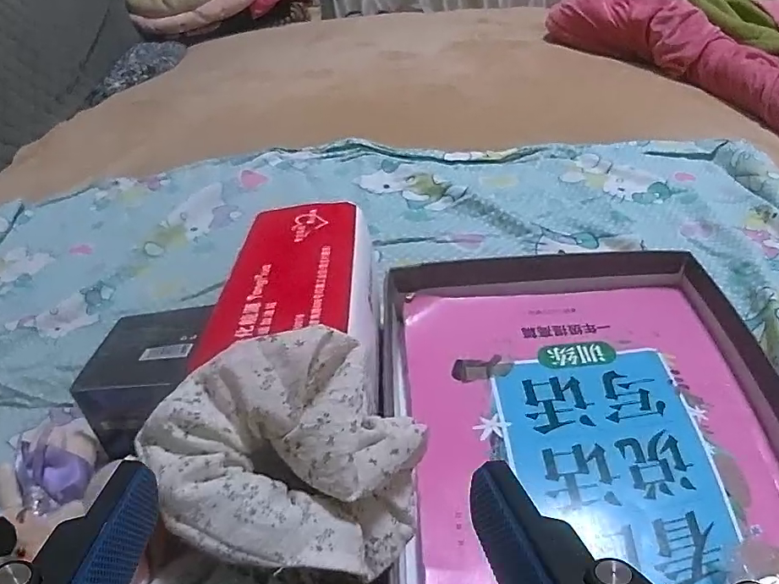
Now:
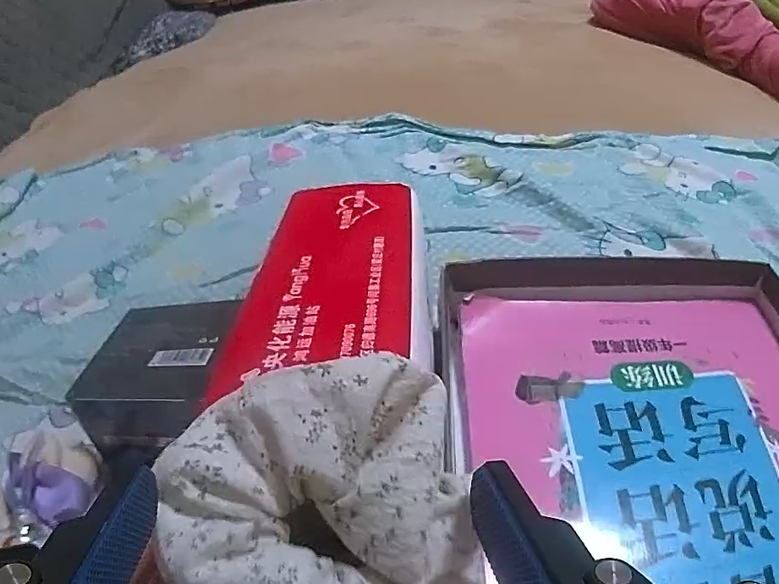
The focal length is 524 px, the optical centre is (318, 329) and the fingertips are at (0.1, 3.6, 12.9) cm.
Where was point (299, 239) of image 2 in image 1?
[261, 251]
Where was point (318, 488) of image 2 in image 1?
[271, 426]
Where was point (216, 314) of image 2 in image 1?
[194, 317]
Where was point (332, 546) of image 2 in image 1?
[286, 475]
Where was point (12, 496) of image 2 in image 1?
[24, 476]
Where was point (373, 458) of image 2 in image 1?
[312, 404]
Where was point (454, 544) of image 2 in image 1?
[380, 468]
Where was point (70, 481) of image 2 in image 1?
[74, 461]
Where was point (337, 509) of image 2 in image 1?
[286, 442]
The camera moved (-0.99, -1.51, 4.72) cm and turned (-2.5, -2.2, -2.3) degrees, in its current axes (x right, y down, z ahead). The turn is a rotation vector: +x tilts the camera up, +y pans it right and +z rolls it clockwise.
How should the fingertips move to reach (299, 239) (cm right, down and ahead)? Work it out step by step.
Same point in image 1: (261, 251)
Lens distortion: too large to triangulate
Depth by eye ≈ 23.9 cm
Right of the camera = (x - centre x) × depth / focal length = (299 - 318) × 23.9 / 524 = -0.9 cm
Down from the camera = (y - centre y) × depth / focal length = (239 - 329) × 23.9 / 524 = -4.1 cm
Offset = (right, down, depth) - fingertips = (-0.9, -4.1, 23.9) - (0.1, 3.6, 12.9) = (-1.0, -7.7, 11.0) cm
Would the fingertips close on that exact spot? no
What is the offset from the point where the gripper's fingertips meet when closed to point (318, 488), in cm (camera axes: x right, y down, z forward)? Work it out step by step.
Same point in image 1: (271, 426)
Lens distortion: small
Without the rotation = (271, 426) rotated by (2.5, 2.2, 2.3) degrees = (288, 401)
Shift in y = 401 - 488 = -87 px
Pixels from centre = 401 - 329 = 72 px
Depth = (focal length × move down - pixels from centre × move ahead) / shift = (524 × (-1.51) - 72 × 4.72) / (-87) = (-791.24 - 339.84) / (-87) = -1131.08 / (-87) = 13.0 cm
Right of the camera ≈ 0.0 cm
Down from the camera ≈ 4.1 cm
Offset = (right, down, depth) - fingertips = (0.0, 4.1, 13.0) - (0.1, 3.6, 12.9) = (-0.1, 0.5, 0.1) cm
Would the fingertips close on that exact spot? yes
